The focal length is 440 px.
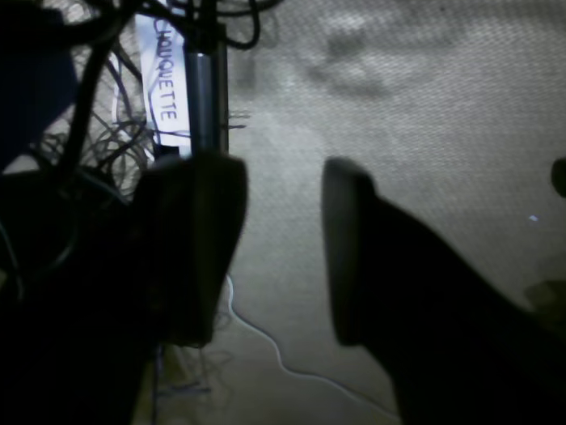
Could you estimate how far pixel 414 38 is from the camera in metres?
0.51

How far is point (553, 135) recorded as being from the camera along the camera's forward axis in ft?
1.89

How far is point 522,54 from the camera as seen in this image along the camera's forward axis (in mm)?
518

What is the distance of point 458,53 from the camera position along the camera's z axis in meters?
0.52

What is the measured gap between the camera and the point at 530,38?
1.666 ft

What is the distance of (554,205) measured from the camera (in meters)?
0.64

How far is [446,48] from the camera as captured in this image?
0.51 m

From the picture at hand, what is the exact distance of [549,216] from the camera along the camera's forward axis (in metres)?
0.65
